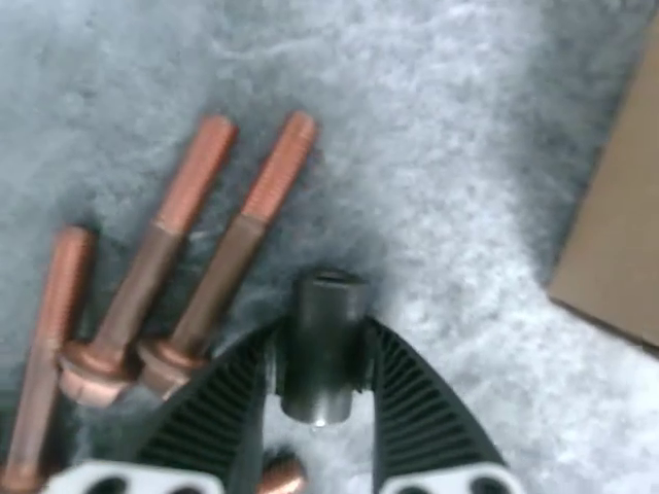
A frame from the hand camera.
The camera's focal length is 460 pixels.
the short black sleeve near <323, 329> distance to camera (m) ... 0.10
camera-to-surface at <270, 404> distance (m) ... 0.12
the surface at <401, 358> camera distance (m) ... 0.10
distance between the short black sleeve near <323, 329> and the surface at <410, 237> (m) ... 0.03
